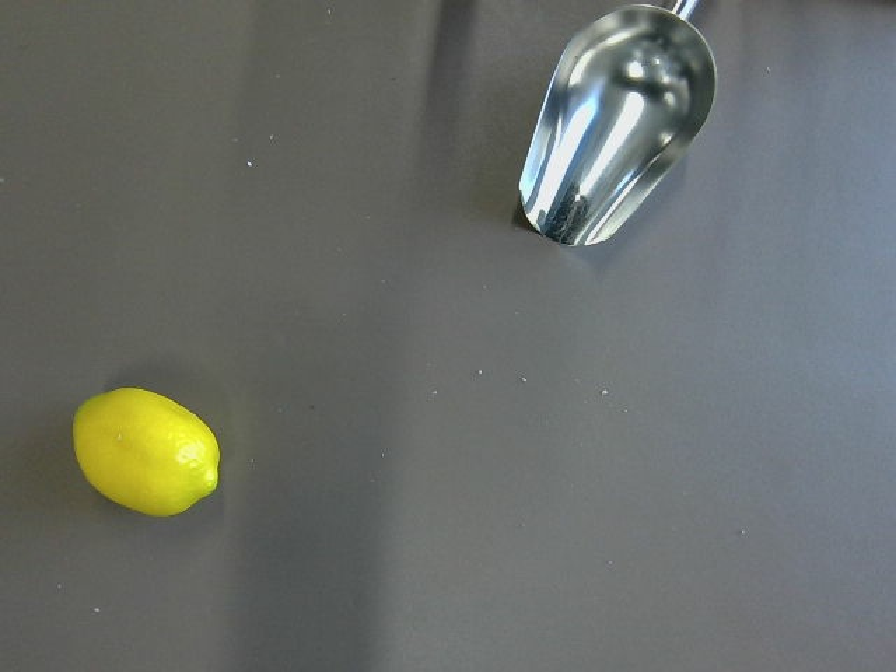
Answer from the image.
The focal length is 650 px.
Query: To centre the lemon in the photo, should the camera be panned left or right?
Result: Left.
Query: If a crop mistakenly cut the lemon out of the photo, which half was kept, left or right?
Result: Right.
